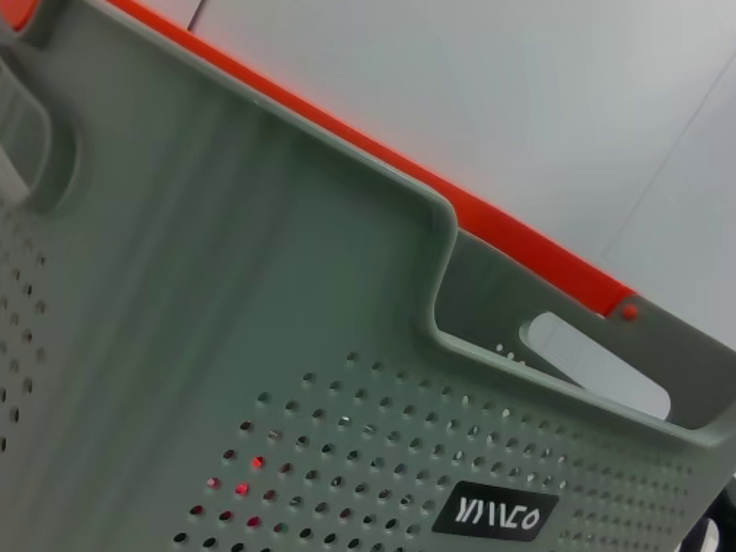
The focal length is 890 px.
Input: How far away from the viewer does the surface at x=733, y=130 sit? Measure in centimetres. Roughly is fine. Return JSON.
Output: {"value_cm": 73}
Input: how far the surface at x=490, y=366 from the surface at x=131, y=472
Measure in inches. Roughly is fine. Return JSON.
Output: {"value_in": 5}
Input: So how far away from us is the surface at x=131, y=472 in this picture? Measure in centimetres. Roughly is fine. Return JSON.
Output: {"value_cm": 24}
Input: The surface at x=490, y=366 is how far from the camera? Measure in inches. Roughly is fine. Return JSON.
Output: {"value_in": 11}
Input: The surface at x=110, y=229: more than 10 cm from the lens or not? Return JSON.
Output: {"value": true}
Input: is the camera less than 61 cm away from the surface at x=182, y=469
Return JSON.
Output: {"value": true}
